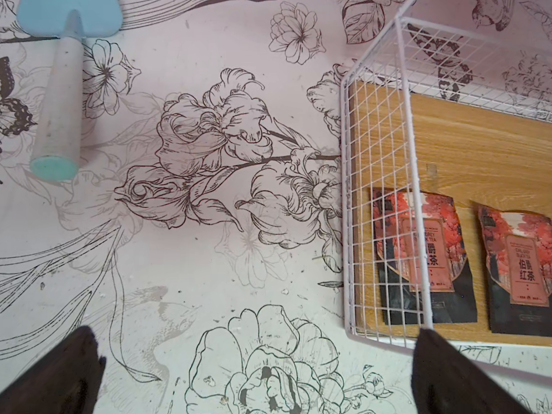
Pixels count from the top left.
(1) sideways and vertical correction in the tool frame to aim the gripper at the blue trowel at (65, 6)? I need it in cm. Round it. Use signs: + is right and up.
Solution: -15, 8
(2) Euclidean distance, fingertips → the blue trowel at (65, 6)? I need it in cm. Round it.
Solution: 27
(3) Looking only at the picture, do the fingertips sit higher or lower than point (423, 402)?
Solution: higher
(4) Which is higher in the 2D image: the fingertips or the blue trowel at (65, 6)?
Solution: the blue trowel at (65, 6)
